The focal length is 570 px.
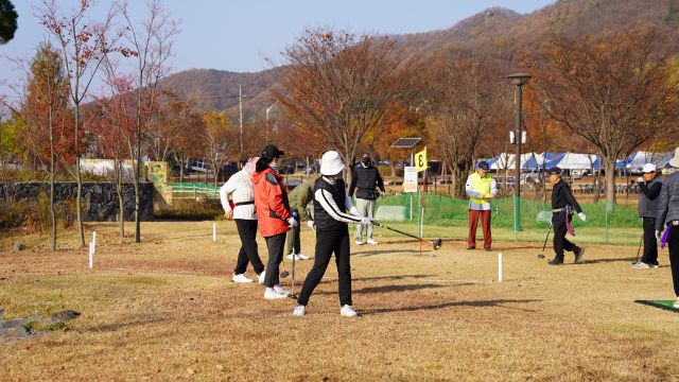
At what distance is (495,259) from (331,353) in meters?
7.37

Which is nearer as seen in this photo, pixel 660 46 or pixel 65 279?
pixel 65 279

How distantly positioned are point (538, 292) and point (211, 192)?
20970mm

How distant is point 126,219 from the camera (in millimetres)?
19000

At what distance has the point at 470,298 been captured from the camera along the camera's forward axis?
7.28 meters

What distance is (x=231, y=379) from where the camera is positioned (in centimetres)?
393

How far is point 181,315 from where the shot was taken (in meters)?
5.78

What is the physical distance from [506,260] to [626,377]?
710 centimetres

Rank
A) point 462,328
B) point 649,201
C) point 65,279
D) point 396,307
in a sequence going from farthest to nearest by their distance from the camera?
point 649,201 > point 65,279 > point 396,307 > point 462,328

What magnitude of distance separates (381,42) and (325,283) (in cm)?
1478

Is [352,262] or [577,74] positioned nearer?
[352,262]

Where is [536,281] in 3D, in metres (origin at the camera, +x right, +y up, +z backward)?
(3.03, -1.40, -8.73)

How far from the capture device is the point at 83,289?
23.1 ft

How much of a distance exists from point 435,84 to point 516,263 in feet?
67.7

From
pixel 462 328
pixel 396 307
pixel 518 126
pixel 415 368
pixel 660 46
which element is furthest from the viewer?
pixel 660 46

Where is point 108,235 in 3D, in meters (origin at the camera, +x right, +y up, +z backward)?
(-6.23, -1.19, -15.33)

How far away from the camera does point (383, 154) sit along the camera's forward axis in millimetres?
43719

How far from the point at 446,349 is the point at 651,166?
6.79 m

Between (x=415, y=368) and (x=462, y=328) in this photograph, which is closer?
(x=415, y=368)

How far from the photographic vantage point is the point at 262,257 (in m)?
11.1

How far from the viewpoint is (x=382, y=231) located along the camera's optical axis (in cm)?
1628

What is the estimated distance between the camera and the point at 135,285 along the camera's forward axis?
7426mm

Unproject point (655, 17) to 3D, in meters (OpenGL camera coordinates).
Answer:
(39.38, 21.64, -70.81)
